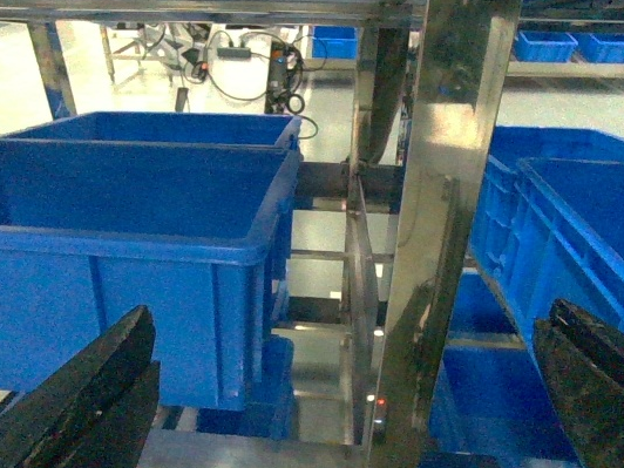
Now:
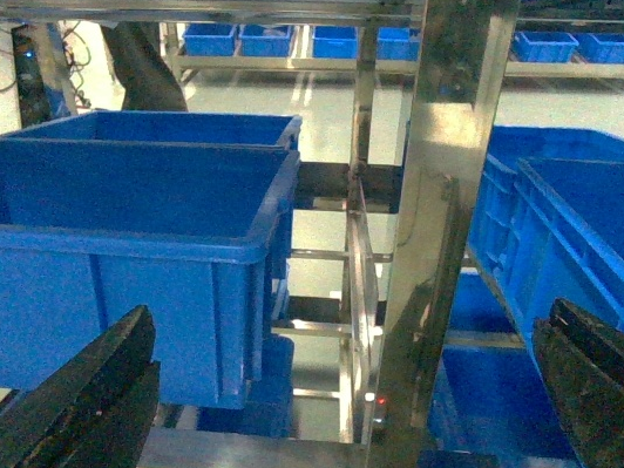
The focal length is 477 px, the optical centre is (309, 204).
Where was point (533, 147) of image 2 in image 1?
[533, 147]
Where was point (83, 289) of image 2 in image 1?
[83, 290]
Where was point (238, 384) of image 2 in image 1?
[238, 385]
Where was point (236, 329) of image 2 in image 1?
[236, 330]
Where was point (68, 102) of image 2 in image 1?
[67, 102]
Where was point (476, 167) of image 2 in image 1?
[478, 168]
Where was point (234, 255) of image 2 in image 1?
[233, 256]
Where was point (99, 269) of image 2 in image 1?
[98, 270]
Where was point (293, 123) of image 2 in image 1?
[293, 123]
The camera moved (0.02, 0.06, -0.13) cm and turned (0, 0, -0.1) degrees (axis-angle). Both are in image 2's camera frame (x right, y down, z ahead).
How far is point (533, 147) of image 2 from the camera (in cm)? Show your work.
Match in image 1: (533, 147)
Lens distortion: small
With the camera's turn undone = (533, 147) rotated by (0, 0, 0.1) degrees = (533, 147)
Shift in x = 533 − 533 = 0 px, too small to triangulate
Depth by eye ≈ 101.4 cm
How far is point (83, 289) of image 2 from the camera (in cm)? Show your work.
Match in image 1: (83, 290)
Lens distortion: small
With the camera's turn undone = (83, 290) rotated by (0, 0, 0.1) degrees = (83, 290)
Shift in y = 290 − 289 = 1 px, too small to triangulate
Depth by eye ≈ 37.6 cm
